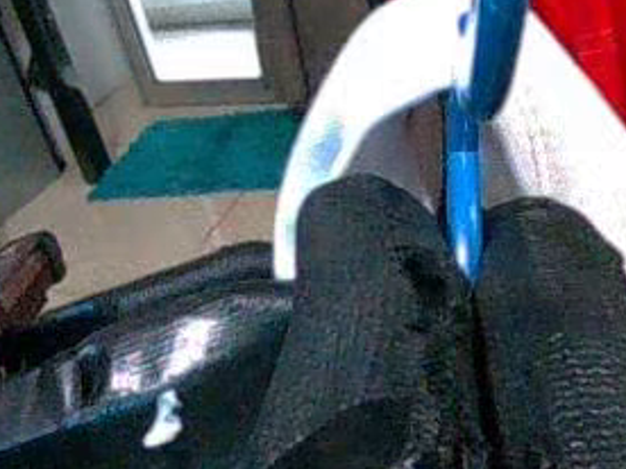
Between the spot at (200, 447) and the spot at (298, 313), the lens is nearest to the spot at (298, 313).
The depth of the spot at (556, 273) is 7.6 cm.
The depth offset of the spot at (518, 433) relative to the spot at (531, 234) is -2.0 cm.
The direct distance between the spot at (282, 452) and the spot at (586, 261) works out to 3.1 cm.
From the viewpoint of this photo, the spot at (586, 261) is 7.8 cm away.
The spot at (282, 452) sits 6.5 cm from the camera.
